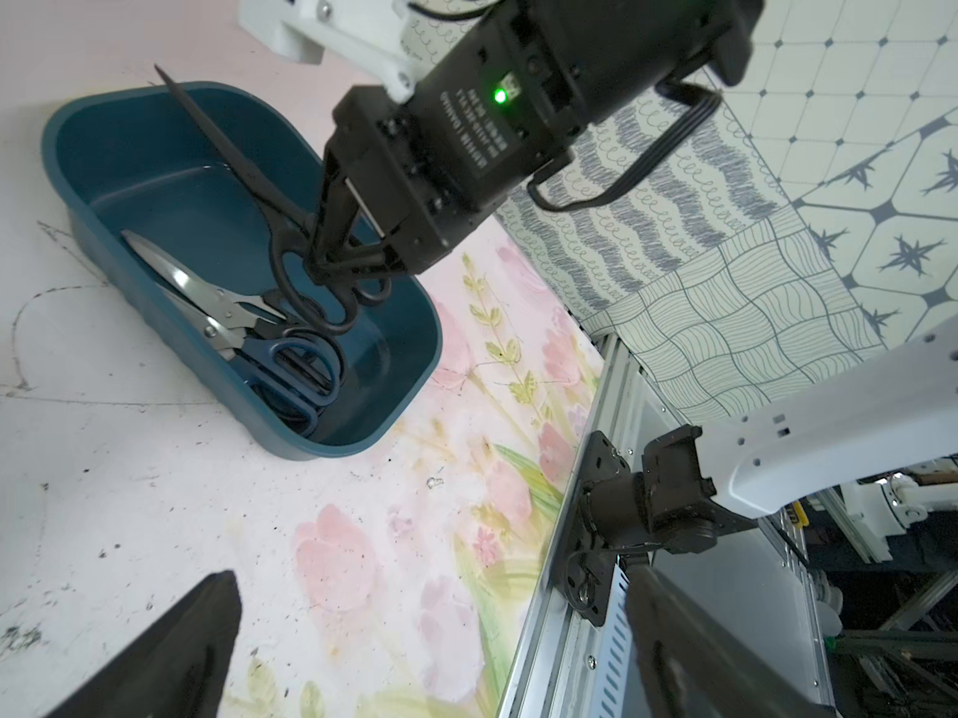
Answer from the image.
In the tool frame, where vertically is the blue storage box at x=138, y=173 compared with the gripper's line of pointing?
A) up by 6.6 centimeters B) down by 6.6 centimeters
A
depth of the blue storage box
A) 207.0 centimeters B) 107.3 centimeters C) 28.8 centimeters D) 55.6 centimeters
C
The blue storage box right of the gripper?
A) Yes B) No
B
